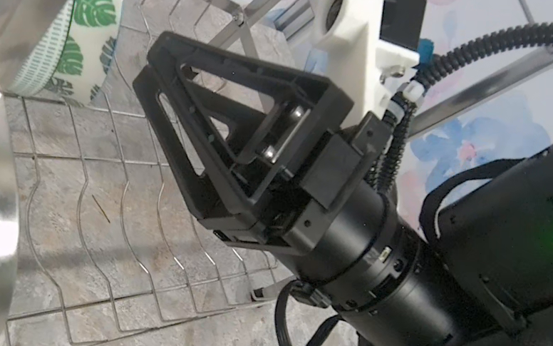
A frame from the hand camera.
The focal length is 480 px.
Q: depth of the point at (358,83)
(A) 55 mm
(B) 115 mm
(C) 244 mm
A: (C) 244 mm
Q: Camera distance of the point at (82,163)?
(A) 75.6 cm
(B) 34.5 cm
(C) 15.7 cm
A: (B) 34.5 cm
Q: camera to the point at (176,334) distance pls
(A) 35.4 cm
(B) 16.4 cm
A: (A) 35.4 cm
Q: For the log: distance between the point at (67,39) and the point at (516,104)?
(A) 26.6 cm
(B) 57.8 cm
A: (B) 57.8 cm
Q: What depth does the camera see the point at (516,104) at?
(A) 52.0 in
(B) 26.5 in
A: (B) 26.5 in
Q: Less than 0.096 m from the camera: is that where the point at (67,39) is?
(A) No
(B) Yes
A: (A) No
